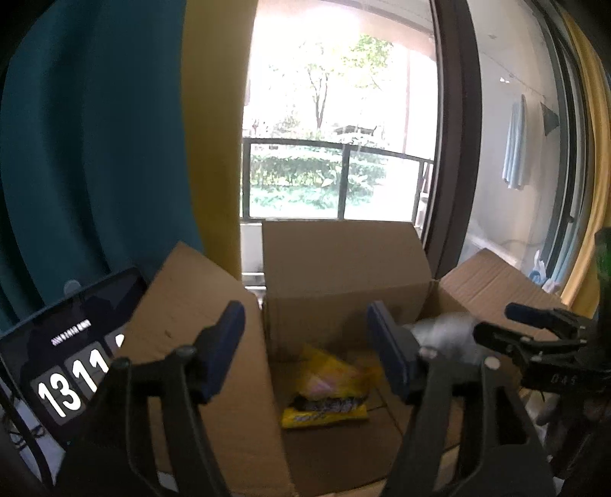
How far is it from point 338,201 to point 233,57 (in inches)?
68.85

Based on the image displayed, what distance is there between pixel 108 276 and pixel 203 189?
15.8cm

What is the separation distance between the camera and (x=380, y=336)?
0.097 meters

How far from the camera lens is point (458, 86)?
27.0 centimetres

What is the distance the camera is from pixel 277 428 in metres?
0.127

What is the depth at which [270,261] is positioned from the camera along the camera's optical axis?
307 mm

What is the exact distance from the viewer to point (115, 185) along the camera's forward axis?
16.6 centimetres

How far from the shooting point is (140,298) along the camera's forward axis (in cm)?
22.6

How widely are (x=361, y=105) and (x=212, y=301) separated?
196.8cm

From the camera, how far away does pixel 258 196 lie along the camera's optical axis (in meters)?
1.721

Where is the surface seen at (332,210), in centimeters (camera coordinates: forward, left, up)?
(190.6, -23.7, 29.0)

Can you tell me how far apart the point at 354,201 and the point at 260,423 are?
190.4 centimetres

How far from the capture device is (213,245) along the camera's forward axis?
0.258 meters

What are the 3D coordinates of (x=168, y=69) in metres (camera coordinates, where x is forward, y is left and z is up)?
(0.122, 0.108, 0.141)

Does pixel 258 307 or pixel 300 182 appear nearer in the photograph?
pixel 258 307

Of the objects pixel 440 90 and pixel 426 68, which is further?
pixel 426 68

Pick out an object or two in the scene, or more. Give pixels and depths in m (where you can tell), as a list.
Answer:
- teal curtain [76,152]
- open brown cardboard box [336,275]: 0.315 m
- yellow curtain [214,133]: 0.191 m
- black balcony railing [336,147]: 1.664 m

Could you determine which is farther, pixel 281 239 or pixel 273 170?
pixel 273 170
